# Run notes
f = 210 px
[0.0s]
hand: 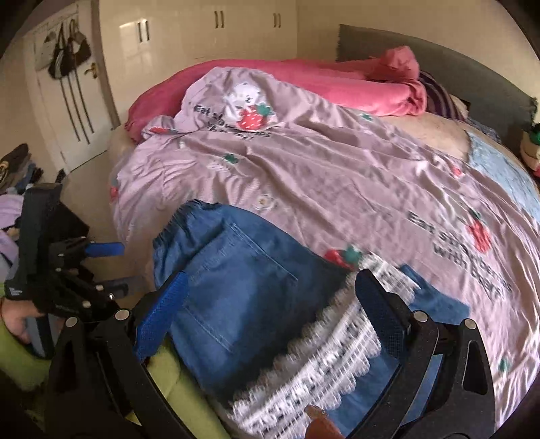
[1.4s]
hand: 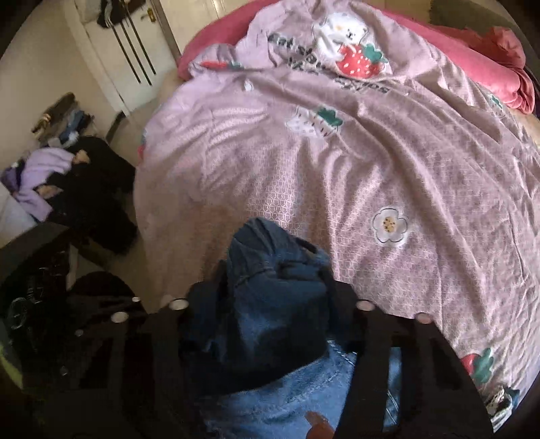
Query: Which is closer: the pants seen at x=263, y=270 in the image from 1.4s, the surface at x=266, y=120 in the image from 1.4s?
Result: the pants seen at x=263, y=270 in the image from 1.4s
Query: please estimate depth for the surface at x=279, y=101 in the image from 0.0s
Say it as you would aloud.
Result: four hundred eighty-eight millimetres
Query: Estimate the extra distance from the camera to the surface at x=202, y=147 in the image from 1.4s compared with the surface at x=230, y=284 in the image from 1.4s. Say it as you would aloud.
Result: one hundred eighteen millimetres
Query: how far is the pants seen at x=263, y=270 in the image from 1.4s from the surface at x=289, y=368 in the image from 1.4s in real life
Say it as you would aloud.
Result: forty-five millimetres
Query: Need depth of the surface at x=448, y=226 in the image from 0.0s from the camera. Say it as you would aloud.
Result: two hundred forty-three millimetres
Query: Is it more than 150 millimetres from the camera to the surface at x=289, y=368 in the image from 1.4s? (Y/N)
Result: N
